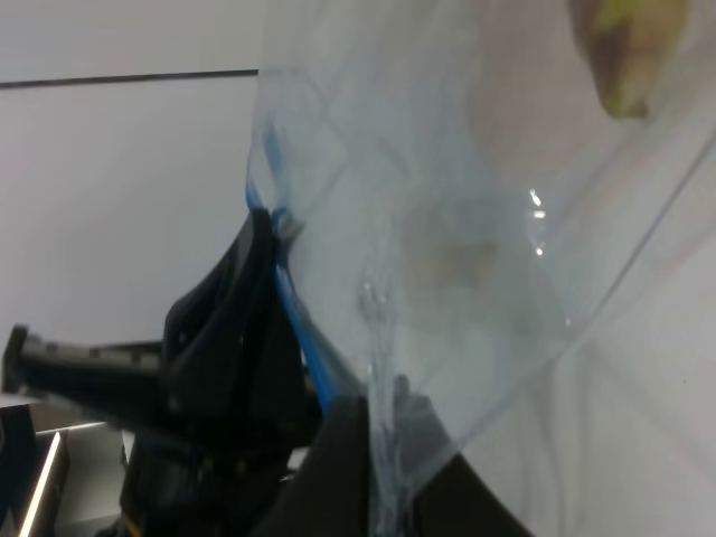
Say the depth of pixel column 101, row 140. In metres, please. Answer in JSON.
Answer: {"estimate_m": 0.463}
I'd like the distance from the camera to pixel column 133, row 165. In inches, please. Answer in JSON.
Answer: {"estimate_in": 18.6}
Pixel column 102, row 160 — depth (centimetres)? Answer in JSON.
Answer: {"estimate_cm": 46.9}
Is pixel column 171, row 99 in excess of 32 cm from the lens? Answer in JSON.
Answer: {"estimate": true}
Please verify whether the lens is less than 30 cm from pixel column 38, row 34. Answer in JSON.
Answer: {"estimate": false}
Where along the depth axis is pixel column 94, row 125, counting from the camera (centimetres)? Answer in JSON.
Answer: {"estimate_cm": 45.8}
